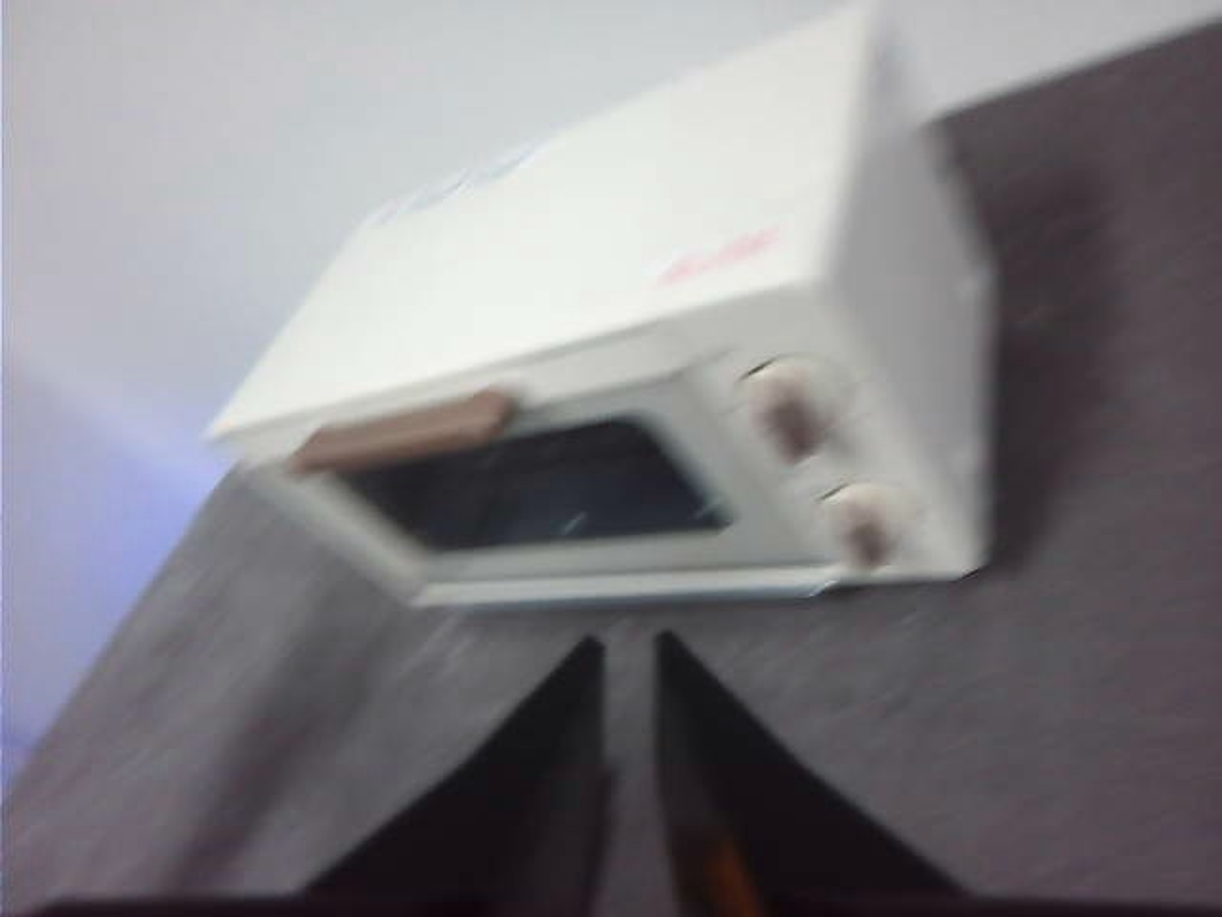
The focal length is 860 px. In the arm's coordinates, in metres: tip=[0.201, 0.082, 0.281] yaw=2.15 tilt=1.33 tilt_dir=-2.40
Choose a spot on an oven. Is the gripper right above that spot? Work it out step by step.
Oven: at (631, 249)
Going straight down, the gripper lands: below the picture
Gap right in the picture ≈ -0.024 m
Gap up in the picture ≈ 0.244 m
Picture right, in the arm's axes = (cos(yaw), sin(yaw)) = (cos(2.15), sin(2.15)) = (-0.547, 0.837)
Picture up, in the arm's axes = (-sin(yaw), cos(yaw)) = (-0.837, -0.547)
Move = gap right × picture right + gap up × picture up = -0.024 × (-0.547, 0.837) + 0.244 × (-0.837, -0.547) = (-0.191, -0.154) m
Target = tip + move = (0.201, 0.082) + (-0.191, -0.154) = (0.010, -0.072) m
Length of the move = √((-0.191)² + (-0.154)²) = 0.245 m
Lined up (within 0.02 m)? 0.245 ≥ 0.02, so no
